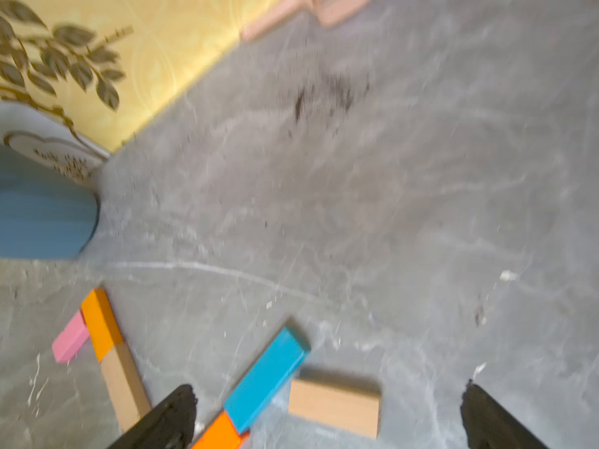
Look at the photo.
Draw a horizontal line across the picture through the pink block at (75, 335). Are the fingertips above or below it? The fingertips appear below the pink block at (75, 335) in the picture.
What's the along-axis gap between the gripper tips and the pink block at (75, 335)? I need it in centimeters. 20.0 cm along the approach axis.
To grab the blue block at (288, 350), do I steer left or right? Easy: left.
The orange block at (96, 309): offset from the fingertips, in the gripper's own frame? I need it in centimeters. It's 28.9 cm to the left, 13.4 cm down and 21.0 cm forward.
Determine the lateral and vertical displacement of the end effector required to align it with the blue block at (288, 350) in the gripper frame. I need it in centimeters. The sideways and vertical offset from the gripper's axis to the blue block at (288, 350) is 3.2 cm to the left and 9.8 cm down.
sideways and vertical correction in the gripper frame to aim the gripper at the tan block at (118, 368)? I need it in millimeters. To center the tan block at (118, 368) on the tool axis, the gripper moves 234 mm to the left and 166 mm down.
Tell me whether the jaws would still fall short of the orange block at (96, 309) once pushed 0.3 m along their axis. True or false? false
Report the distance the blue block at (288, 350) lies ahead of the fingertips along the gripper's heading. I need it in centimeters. Around 11.5 cm to go.
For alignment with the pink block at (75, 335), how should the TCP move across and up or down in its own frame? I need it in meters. To center the pink block at (75, 335) on the tool axis, the gripper moves 0.322 m to the left and 0.166 m down.
